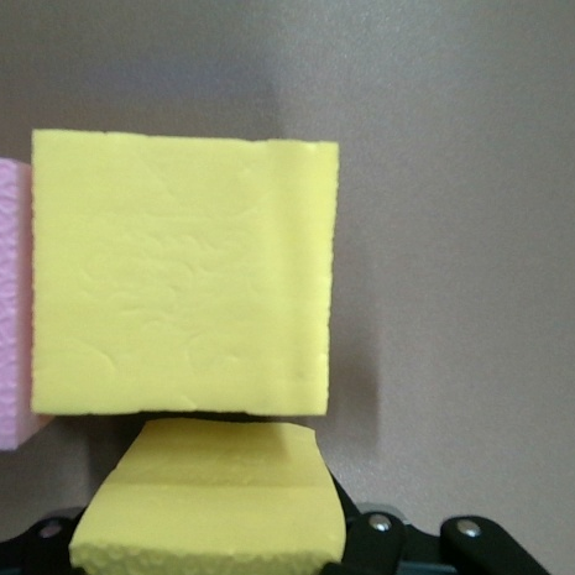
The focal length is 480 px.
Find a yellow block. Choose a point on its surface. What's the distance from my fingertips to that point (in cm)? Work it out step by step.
Where the fingertips would meet: at (228, 473), depth ≈ 16.4 cm
Yellow block: at (209, 501), depth ≈ 10.6 cm
Ahead = object depth - fingertip depth = 10.6 - 16.4 = -5.8 cm
Right of the fingertips ≈ 0.0 cm
Down from the fingertips ≈ -1.5 cm
Straight-line distance = sqrt(ahead^2 + right^2 + down^2) = sqrt((-5.8)^2 + 0.0^2 + (-1.5)^2) = 6.0 cm
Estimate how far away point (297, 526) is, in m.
0.100
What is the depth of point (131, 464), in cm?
12.1
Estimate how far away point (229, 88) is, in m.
0.160
